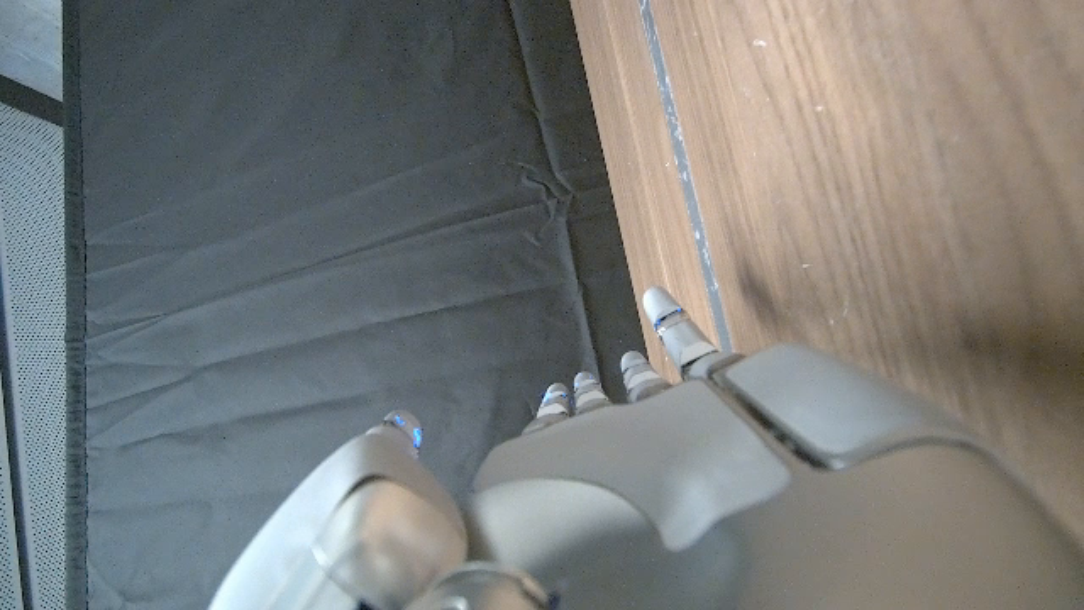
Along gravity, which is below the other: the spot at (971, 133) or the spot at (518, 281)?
The spot at (971, 133)
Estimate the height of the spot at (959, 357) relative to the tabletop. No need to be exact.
About 0 inches
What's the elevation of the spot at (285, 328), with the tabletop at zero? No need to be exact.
About 20 inches
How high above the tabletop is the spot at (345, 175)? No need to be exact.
About 15 inches
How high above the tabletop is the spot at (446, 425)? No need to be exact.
About 11 inches
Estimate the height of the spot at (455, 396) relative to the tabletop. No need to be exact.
About 10 inches
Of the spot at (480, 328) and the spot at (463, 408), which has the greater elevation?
The spot at (463, 408)
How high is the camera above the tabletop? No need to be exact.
About 4 inches
